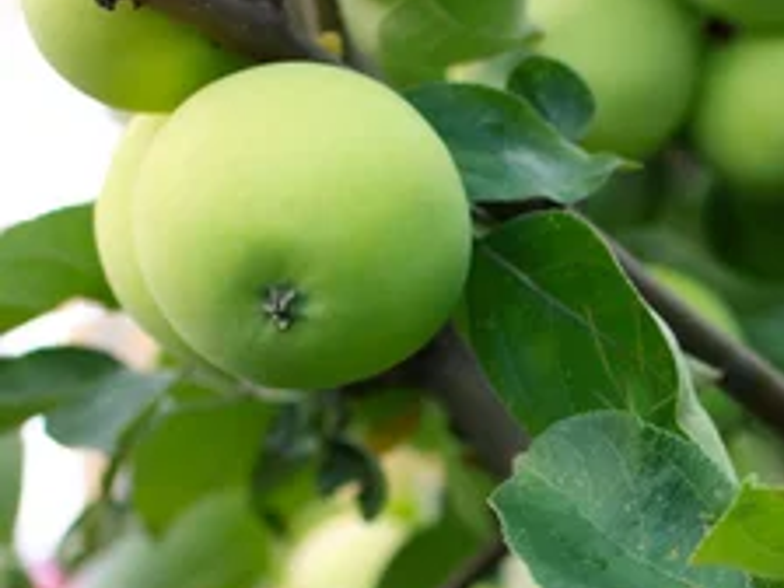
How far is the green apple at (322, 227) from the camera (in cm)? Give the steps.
Endpoints: (132, 227), (472, 227)
True span ≈ 6.2 cm
Span in pixels = 472 − 132 = 340 px
Focal length ≈ 5550 px
Distance = focal length × true span / span in pixels = 5550 × 6.2 / 340 = 101.2 cm
